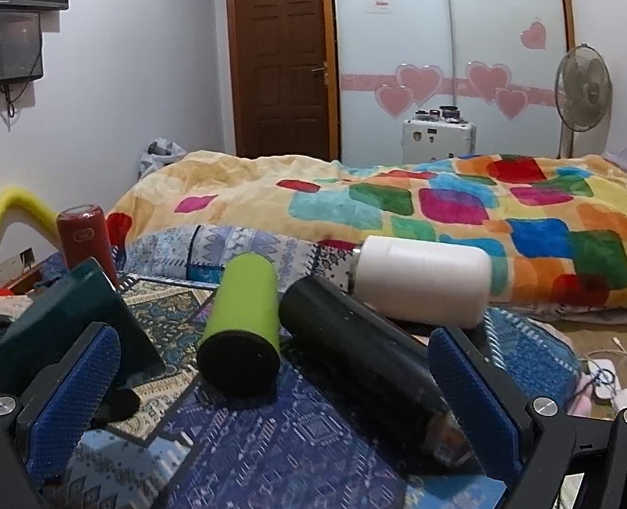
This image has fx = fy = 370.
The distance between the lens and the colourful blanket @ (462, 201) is 80.0 centimeters.
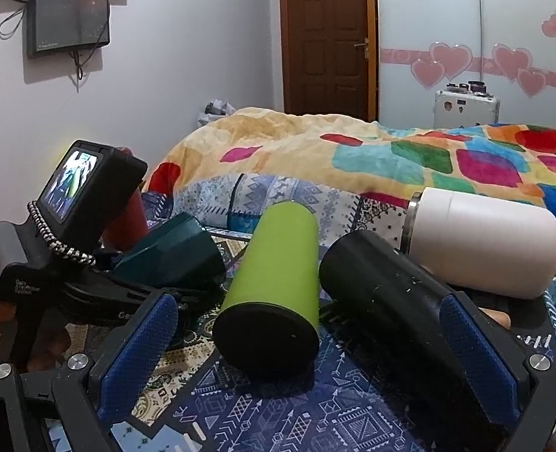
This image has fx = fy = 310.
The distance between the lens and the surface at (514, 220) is 19.4 centimeters.
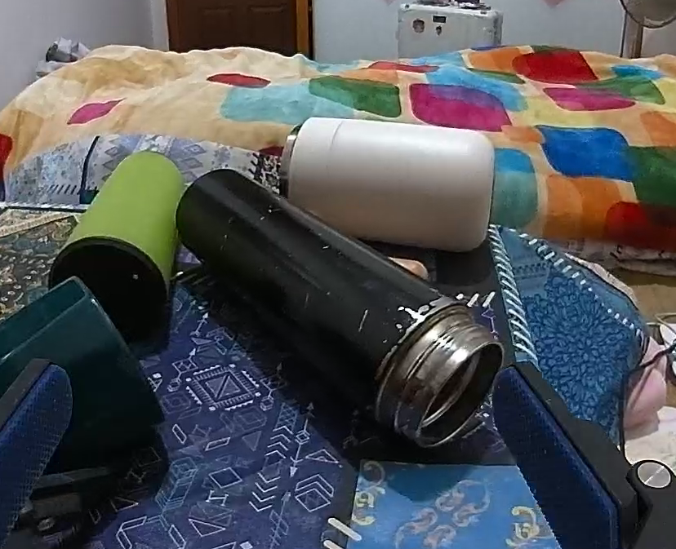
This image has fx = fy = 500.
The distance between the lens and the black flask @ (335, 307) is 20.3 centimeters.
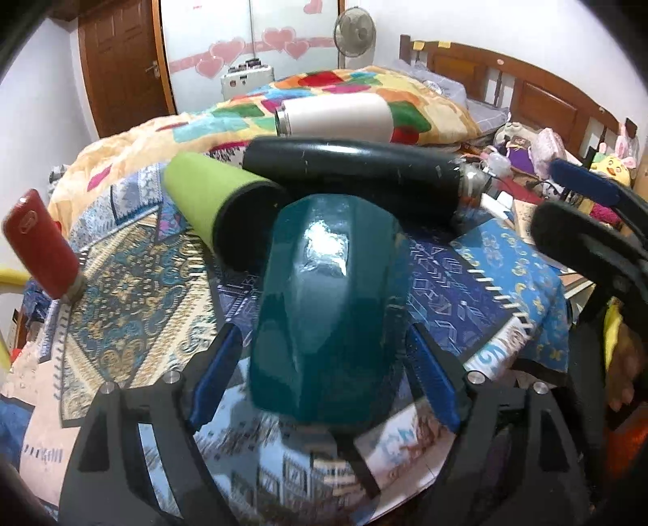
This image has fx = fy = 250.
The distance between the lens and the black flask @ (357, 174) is 18.0 centimeters.
